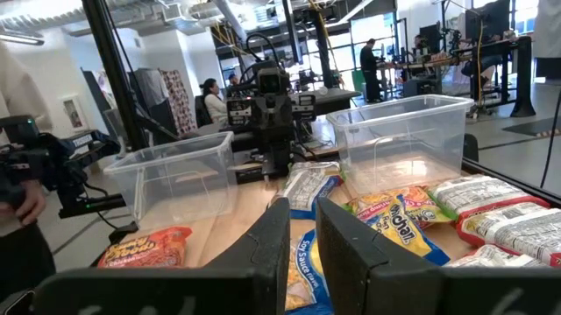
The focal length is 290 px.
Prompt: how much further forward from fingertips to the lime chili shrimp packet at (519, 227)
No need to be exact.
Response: Roughly 18 cm.

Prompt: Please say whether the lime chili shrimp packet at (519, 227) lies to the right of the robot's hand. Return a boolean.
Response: True

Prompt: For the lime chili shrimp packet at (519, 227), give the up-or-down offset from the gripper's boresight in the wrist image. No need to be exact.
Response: Down: 13 cm.

